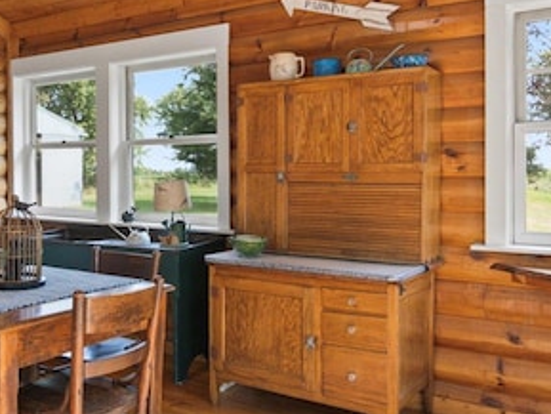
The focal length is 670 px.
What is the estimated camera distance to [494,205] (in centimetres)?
355

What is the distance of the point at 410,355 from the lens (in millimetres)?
3425

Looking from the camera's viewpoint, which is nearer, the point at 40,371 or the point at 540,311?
the point at 40,371

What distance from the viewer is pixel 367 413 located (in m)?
3.29

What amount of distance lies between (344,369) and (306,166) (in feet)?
3.52

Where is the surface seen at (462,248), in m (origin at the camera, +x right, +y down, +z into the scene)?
(0.94, 0.21, 3.67)

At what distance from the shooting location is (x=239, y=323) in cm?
359

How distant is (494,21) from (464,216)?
3.24 ft

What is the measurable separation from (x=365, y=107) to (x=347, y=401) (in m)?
1.46

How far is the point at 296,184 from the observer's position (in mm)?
3746

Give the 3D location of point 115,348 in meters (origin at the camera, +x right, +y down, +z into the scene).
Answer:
(-0.68, 0.60, 2.77)

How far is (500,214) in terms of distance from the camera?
355 centimetres

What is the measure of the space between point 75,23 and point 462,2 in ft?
9.17

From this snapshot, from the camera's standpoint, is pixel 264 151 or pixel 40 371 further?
pixel 264 151

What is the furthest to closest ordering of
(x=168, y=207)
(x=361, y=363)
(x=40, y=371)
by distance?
(x=168, y=207)
(x=361, y=363)
(x=40, y=371)

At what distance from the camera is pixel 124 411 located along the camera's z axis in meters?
2.39

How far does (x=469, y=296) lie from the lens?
12.0 feet

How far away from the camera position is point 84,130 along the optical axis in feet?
16.8

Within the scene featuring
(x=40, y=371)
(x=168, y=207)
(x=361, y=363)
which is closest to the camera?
(x=40, y=371)

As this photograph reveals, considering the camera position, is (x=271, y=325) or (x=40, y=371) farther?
(x=271, y=325)

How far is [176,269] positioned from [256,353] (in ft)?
2.43

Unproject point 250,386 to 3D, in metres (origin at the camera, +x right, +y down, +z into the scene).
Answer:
(-0.15, 0.96, 3.65)

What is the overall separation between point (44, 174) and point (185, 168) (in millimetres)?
1462
